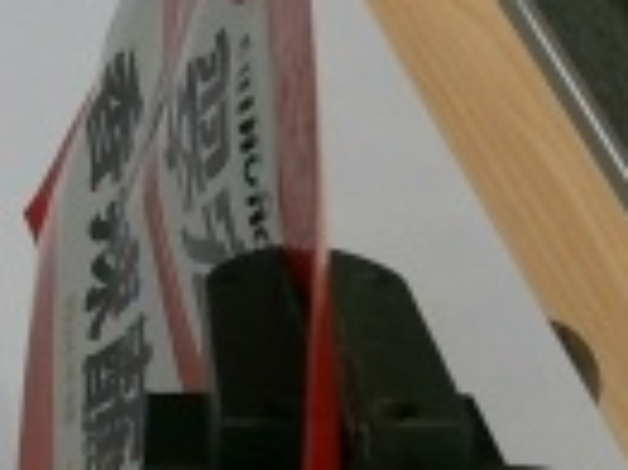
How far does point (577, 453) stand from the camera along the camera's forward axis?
0.431 m

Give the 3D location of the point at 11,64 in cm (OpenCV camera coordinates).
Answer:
(-11.7, -6.6, 39.4)

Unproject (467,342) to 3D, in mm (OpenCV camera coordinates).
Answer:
(61, 44, 430)

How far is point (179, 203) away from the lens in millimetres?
153

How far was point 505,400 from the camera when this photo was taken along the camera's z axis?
1.400ft

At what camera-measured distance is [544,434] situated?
1.406 ft

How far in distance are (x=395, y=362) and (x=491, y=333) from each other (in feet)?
1.165

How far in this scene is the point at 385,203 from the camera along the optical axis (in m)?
0.438

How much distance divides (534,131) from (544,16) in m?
0.935

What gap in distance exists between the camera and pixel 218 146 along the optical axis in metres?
0.135

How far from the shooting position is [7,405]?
348mm

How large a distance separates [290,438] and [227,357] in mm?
11

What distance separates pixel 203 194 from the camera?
14.1cm

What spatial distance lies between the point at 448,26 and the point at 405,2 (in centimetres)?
2.4

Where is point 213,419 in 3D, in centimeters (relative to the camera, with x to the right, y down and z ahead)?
(-0.8, 1.5, 8.5)

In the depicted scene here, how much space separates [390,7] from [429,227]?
123mm

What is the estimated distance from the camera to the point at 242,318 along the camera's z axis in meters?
0.094
